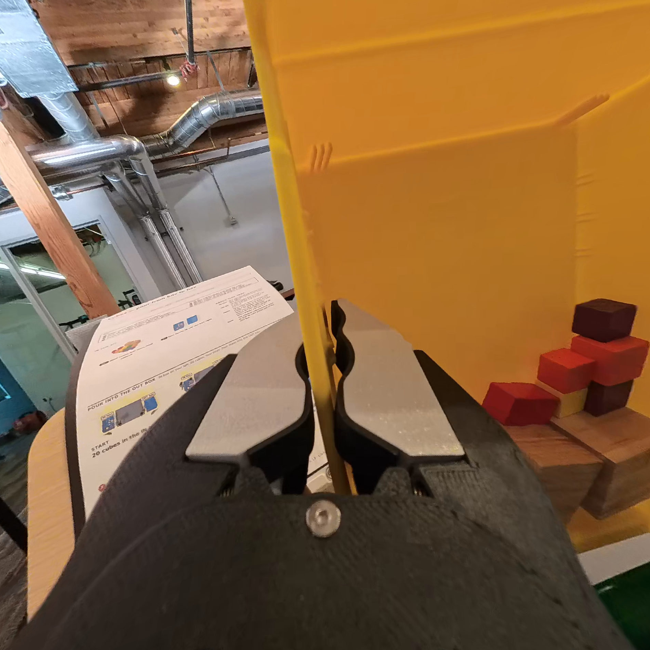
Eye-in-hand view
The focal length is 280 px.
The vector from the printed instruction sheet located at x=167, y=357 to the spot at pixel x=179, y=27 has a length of 3285 mm.
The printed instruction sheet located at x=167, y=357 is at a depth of 363 mm.
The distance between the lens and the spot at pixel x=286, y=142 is 78 mm.
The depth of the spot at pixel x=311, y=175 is 157 mm.
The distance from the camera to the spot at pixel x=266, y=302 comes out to 422 mm.
